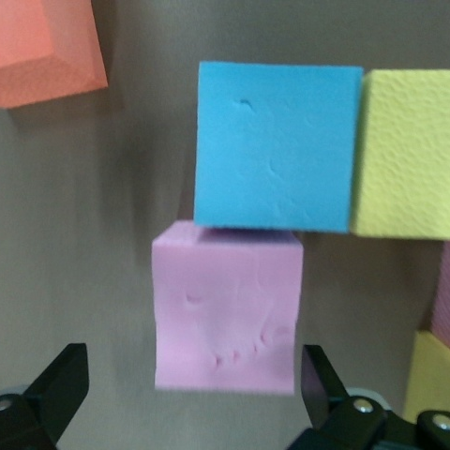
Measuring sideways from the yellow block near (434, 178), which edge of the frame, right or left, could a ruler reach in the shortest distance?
right
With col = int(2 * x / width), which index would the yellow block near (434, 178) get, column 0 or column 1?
column 1
